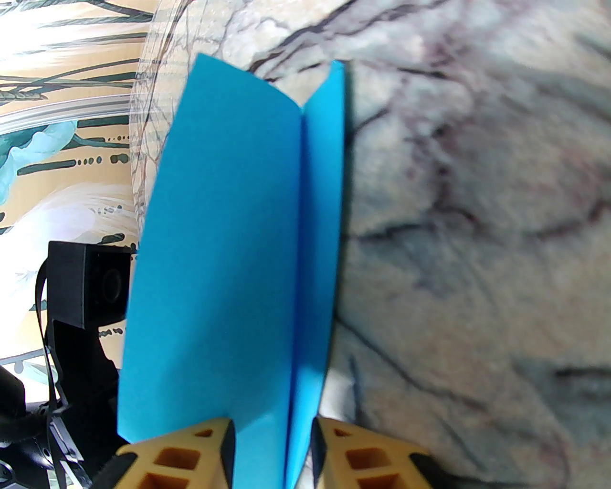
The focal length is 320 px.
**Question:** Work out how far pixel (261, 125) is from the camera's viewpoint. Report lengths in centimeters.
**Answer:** Looks like 8cm.

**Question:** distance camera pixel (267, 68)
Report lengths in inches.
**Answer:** Its depth is about 4in.

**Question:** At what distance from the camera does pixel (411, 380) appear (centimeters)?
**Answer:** Maybe 7cm.

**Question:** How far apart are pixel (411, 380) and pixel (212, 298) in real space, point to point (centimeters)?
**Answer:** Around 5cm, point to point.

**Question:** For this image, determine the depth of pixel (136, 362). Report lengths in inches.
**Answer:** It's about 3in away.

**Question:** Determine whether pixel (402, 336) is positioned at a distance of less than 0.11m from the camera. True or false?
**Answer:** True.

